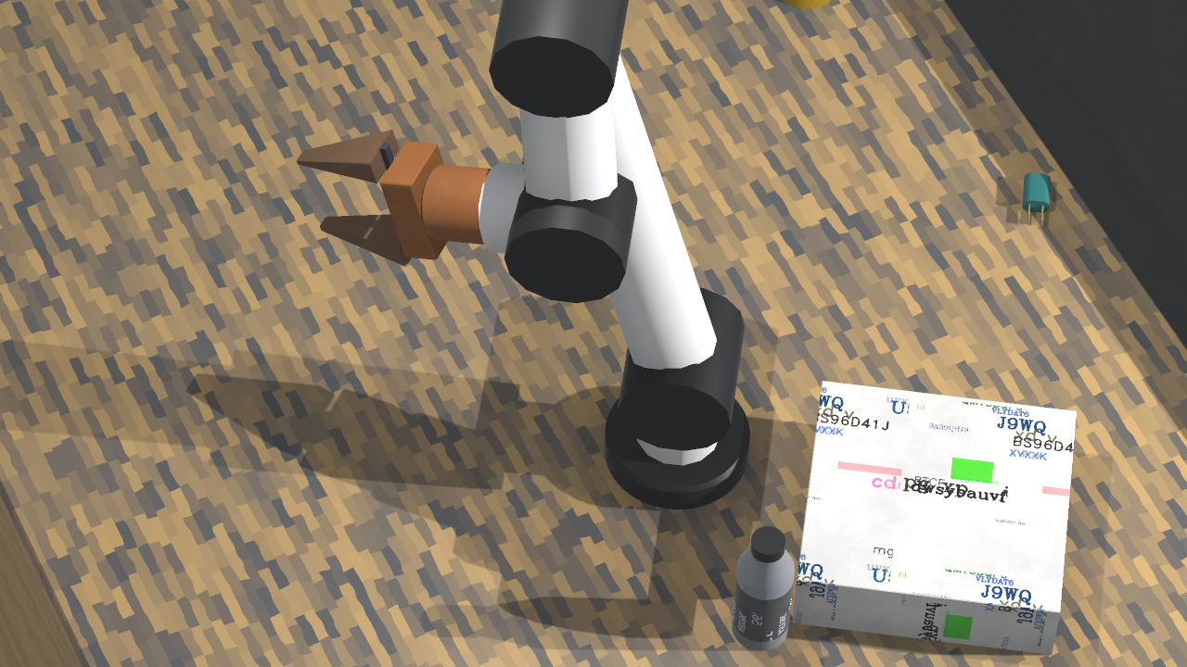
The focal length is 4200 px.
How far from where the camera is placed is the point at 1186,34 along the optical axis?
439.9 centimetres

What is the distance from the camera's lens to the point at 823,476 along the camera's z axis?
3770 mm

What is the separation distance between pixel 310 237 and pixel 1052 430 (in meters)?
0.739

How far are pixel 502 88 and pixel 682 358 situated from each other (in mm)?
401

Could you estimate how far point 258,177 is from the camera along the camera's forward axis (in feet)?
13.300

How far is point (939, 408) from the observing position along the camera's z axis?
150.31 inches

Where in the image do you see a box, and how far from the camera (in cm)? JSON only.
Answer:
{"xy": [936, 518], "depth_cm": 374.6}

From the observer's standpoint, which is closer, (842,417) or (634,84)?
(842,417)

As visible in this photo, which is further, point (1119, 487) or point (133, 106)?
point (133, 106)

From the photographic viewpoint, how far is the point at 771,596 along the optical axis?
12.045ft

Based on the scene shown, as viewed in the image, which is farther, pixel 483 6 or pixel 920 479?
pixel 483 6

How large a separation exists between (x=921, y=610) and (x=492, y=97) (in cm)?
73.6

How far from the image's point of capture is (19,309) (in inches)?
155.64

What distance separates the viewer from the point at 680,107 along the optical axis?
4116mm

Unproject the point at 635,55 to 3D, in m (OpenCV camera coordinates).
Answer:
(0.042, -0.276, 4.155)

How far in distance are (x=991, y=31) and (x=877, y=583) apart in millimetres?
1325

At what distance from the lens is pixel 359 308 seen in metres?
3.961

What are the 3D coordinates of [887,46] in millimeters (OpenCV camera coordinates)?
(292, -285, 4168)
